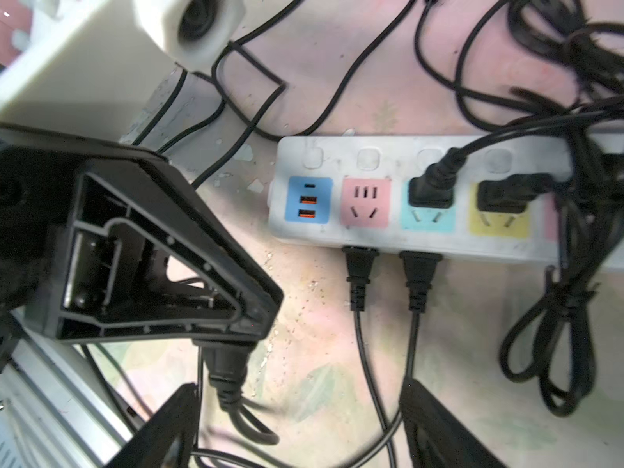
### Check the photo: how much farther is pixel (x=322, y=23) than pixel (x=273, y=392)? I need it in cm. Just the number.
5.3

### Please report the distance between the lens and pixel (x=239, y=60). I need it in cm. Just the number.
27.2

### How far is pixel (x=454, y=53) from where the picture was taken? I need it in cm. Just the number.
23.6

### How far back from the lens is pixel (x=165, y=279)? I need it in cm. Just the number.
10.7

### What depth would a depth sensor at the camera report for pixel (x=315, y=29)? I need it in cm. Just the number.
26.3

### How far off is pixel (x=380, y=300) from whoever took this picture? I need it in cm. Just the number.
21.0

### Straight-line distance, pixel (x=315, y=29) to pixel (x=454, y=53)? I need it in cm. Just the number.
12.8

